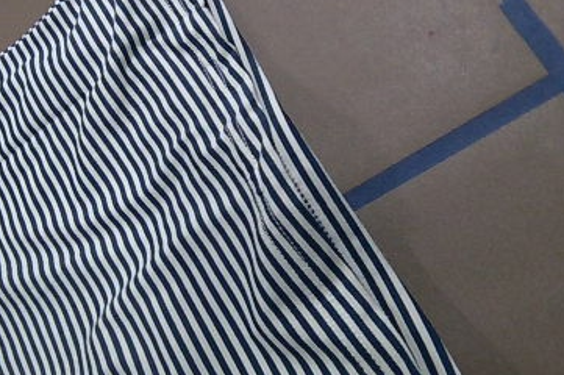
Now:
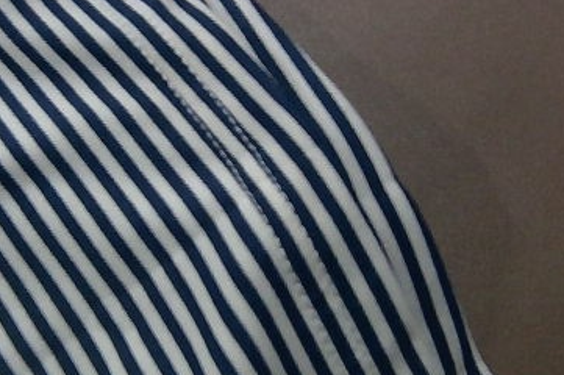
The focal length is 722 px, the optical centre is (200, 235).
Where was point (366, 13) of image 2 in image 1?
[506, 313]
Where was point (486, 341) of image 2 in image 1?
out of view
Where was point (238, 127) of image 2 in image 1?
out of view
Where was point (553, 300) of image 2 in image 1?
out of view
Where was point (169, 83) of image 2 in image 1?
[366, 366]
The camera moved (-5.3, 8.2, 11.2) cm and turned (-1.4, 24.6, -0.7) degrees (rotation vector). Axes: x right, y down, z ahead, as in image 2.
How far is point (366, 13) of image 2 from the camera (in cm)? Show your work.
Same point in image 1: (506, 313)
Lens distortion: small
With the camera's turn undone = (506, 313) rotated by (1.4, -24.6, 0.7) degrees = (178, 291)
Shift in y = 291 − 13 = 278 px
Pixels from centre = 291 − 235 = 56 px
Depth = (focal length × move down − pixels from centre × move ahead) / shift = (722 × 8.2 − 56 × 11.2) / 278 = (5920.4 − 627.2) / 278 = 5293.2 / 278 = 19.0 cm
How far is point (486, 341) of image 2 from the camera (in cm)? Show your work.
Same point in image 1: out of view, so can't triangulate
Depth ≈ 16.8 cm
